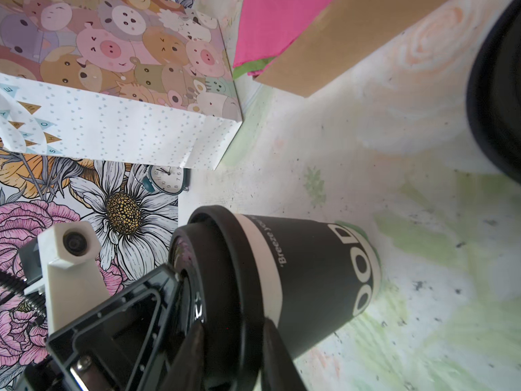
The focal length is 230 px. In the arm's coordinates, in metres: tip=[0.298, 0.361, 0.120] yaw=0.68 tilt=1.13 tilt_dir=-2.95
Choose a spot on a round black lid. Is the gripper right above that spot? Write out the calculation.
Round black lid: at (223, 268)
Where the gripper would land: (301, 308)
Gap right in the picture ≈ -0.006 m
Gap up in the picture ≈ 0.023 m
Picture right, in the arm's axes = (cos(yaw), sin(yaw)) = (cos(0.68), sin(0.68)) = (0.778, 0.629)
Picture up, in the arm's axes = (-sin(yaw), cos(yaw)) = (-0.629, 0.778)
Move = gap right · picture right + gap up · picture up = -0.006 · (0.778, 0.629) + 0.023 · (-0.629, 0.778) = (-0.019, 0.014) m
Target = tip + move = (0.298, 0.361) + (-0.019, 0.014) = (0.279, 0.375) m
Length of the move = √((-0.019)² + 0.014²) = 0.024 m
Lined up (within 0.02 m)? 0.024 ≥ 0.02, so no
